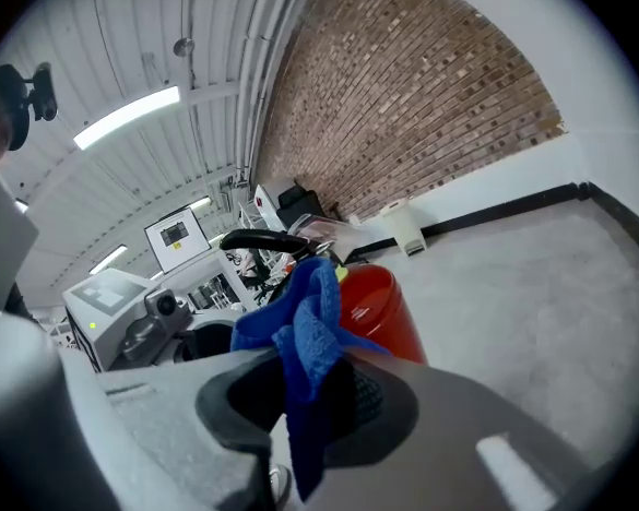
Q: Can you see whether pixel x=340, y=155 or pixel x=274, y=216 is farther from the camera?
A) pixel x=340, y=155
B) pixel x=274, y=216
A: B
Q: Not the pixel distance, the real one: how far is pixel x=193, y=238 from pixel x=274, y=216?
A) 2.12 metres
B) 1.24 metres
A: B
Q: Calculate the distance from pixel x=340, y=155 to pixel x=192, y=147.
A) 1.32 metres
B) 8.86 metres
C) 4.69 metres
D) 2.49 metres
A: D
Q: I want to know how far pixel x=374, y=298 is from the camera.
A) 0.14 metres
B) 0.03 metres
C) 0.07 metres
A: A
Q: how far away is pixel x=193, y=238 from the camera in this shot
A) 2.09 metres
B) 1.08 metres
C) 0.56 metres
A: B
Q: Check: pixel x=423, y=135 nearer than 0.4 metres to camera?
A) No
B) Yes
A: A
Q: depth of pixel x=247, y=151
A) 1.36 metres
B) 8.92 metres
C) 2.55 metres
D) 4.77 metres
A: C
